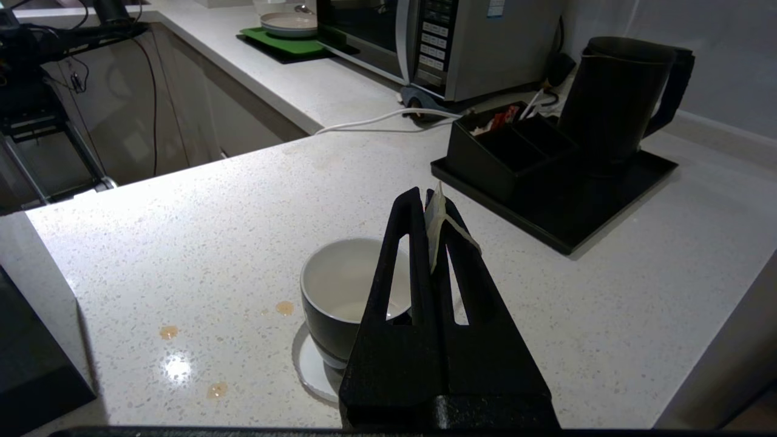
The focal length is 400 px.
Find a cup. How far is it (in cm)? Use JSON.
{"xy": [338, 269], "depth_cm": 34.1}
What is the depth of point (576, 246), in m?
0.47
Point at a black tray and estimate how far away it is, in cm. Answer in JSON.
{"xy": [562, 217], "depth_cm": 53.5}
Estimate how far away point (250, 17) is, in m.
1.36
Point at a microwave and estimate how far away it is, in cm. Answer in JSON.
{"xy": [465, 49], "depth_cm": 72.0}
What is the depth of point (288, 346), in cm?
36.1
